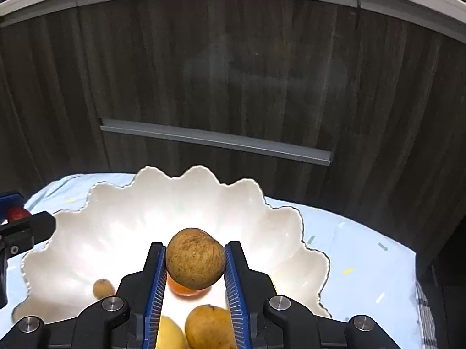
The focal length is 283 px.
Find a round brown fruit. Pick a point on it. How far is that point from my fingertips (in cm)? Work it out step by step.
Where the fingertips would meet: at (196, 254), depth ≈ 12.9 cm
Round brown fruit: at (196, 258), depth ≈ 10.6 cm
Ahead = object depth - fingertip depth = 10.6 - 12.9 = -2.3 cm
Right of the fingertips ≈ 0.0 cm
Down from the fingertips ≈ -0.5 cm
Straight-line distance = √(ahead² + right² + down²) = √((-2.3)² + 0.0² + (-0.5)²) = 2.4 cm
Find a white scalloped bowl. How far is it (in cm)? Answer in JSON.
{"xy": [80, 250], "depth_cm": 28.9}
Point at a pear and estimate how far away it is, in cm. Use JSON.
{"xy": [213, 337], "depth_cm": 20.3}
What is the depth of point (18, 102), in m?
0.791
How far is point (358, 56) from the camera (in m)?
0.415
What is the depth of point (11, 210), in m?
0.161
